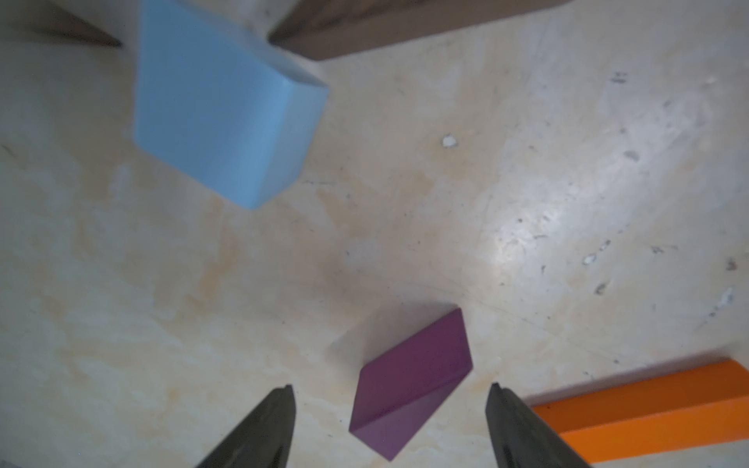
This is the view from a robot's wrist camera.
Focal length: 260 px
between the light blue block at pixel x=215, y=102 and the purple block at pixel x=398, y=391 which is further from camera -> The purple block.
